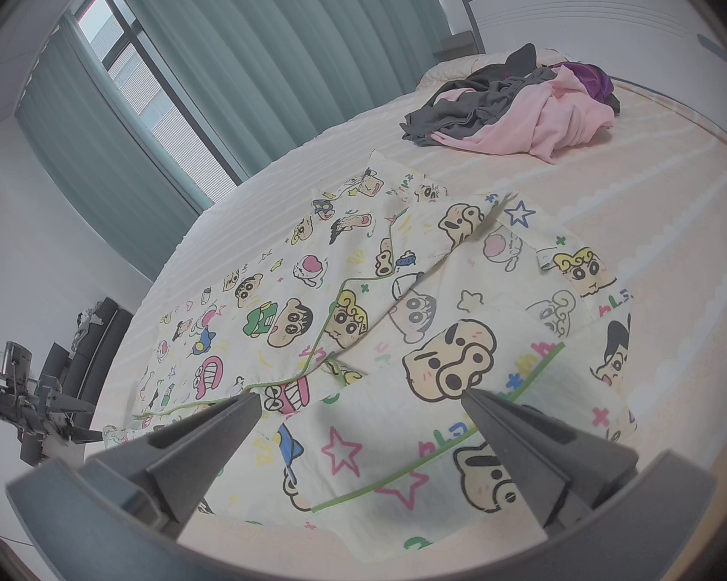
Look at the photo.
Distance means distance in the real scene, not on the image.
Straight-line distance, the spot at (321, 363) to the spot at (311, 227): 20 cm.
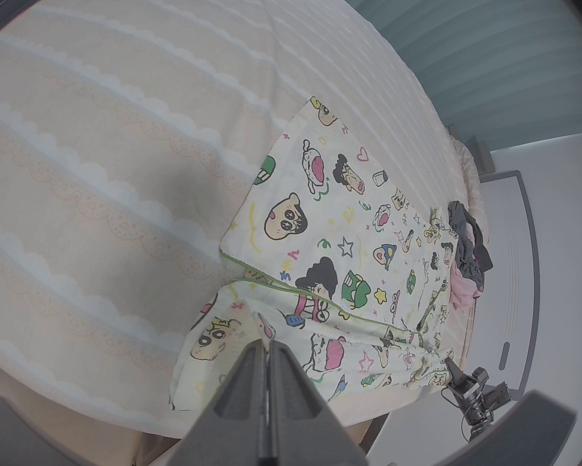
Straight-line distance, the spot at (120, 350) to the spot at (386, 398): 42 cm.
